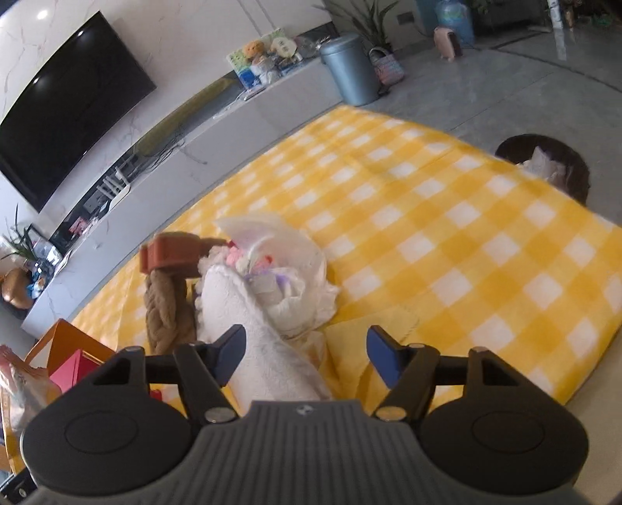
If I'm looking through this camera, how far away is point (556, 278)?
1: 0.80 m
2: 0.38 m
3: 0.18 m
4: 1.71 m
3
How far away from the viewer does point (497, 338) sit?
1: 0.27 m
2: 0.18 m
2
Who's farther from the camera here, point (470, 190) or point (193, 30)?
1: point (470, 190)
2: point (193, 30)
2
How much farther from the camera is point (87, 223) than point (124, 104)?
1: 0.58 m
2: 0.38 m
2
For this image, determine the depth of point (386, 101).
1: 2.06 m
2: 3.10 m
3: 1.36 m
4: 4.67 m
3
